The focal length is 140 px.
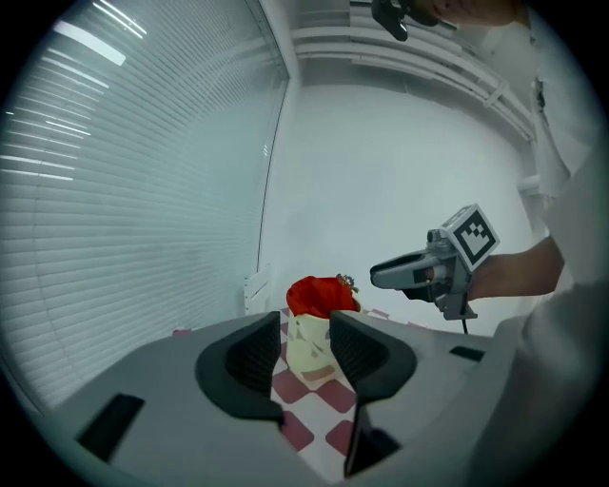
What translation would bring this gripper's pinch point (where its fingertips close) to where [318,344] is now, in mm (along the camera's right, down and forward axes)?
(16, 153, 147)

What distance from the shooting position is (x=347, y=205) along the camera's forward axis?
101.4 cm

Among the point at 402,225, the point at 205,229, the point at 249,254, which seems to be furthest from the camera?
the point at 402,225

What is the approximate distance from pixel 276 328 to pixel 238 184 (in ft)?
2.31

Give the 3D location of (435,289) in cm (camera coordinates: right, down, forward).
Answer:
(20.5, 7.3, 17.8)

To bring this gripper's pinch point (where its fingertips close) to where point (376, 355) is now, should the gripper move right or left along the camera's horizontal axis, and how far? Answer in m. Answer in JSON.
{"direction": "right", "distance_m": 0.024}

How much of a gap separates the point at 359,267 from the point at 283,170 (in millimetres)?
959

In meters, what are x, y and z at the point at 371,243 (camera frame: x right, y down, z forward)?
(0.476, 0.001, 0.998)

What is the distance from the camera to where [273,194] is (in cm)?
93.2

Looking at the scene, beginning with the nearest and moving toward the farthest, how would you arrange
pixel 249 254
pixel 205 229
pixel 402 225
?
pixel 205 229
pixel 249 254
pixel 402 225

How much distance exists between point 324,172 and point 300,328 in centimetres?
105.8

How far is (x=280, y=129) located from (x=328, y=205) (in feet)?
2.16

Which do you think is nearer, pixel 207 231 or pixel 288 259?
pixel 207 231

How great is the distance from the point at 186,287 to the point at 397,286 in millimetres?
597

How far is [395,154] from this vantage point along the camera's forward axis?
93.0cm

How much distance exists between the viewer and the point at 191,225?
0.41 meters

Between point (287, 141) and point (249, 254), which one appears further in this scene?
point (287, 141)

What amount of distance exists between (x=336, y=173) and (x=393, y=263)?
96.9 cm

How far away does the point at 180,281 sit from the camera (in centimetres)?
37.9

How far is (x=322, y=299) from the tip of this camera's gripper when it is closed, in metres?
0.31

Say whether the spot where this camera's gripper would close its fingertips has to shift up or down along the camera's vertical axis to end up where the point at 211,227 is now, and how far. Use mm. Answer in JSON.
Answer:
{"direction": "up", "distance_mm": 117}

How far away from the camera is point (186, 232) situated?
393mm

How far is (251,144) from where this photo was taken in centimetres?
64.9

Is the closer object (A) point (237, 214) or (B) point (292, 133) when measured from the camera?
(A) point (237, 214)

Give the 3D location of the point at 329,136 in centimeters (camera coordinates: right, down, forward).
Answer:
(19.0, -88.0, 100.8)

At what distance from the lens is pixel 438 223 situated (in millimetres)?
901

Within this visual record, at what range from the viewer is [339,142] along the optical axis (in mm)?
999
